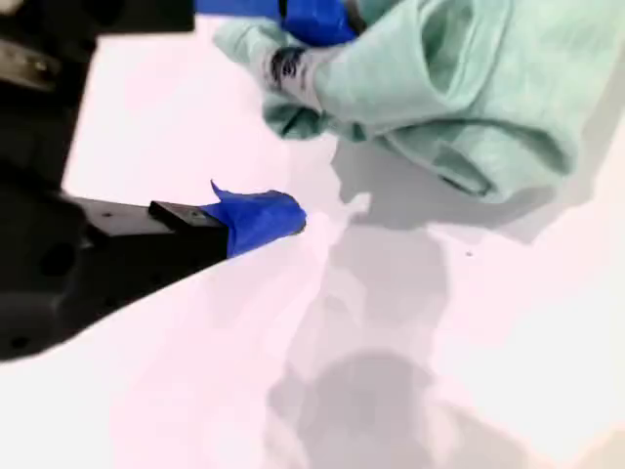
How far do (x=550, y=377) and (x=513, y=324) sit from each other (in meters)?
0.012

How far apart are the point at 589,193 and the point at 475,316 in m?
0.033

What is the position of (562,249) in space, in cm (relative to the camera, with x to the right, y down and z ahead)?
(5.0, 0.2, 7.7)

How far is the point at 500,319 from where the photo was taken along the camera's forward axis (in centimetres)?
8.1

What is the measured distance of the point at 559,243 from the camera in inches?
3.03

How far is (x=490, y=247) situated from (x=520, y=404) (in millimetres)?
32

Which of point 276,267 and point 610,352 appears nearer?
point 610,352

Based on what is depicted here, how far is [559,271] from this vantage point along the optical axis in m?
0.076

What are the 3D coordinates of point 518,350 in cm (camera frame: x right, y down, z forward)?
(4.1, 2.3, 7.8)

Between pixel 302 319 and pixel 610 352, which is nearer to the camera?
pixel 610 352

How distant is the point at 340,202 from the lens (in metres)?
0.105

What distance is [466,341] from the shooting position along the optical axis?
0.083 meters

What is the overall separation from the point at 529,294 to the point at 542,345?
10 mm

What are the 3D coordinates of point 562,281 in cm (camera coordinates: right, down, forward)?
(4.9, 0.8, 7.6)

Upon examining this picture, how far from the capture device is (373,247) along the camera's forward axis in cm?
9.9

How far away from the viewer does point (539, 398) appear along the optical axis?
0.242 ft

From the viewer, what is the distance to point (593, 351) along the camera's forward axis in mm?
72

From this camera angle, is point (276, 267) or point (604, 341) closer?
point (604, 341)

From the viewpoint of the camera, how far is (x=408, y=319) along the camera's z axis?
0.091m

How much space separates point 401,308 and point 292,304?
0.033 meters

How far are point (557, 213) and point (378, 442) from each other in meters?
0.065
